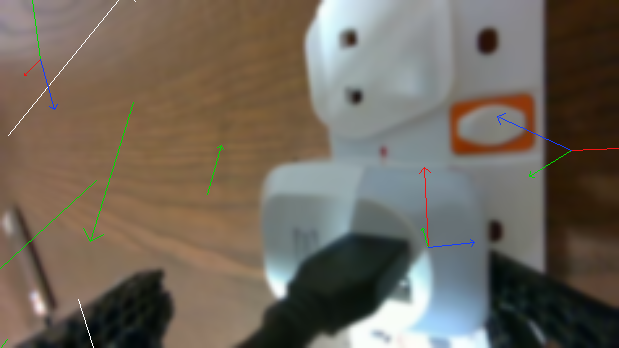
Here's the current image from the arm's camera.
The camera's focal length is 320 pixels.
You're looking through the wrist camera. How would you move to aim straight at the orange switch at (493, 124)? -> 2.1 inches to the right / 1.9 inches up.
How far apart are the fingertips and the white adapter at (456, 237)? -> ~1.8 inches.
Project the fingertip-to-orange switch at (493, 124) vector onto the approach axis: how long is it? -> ~0.5 inches.
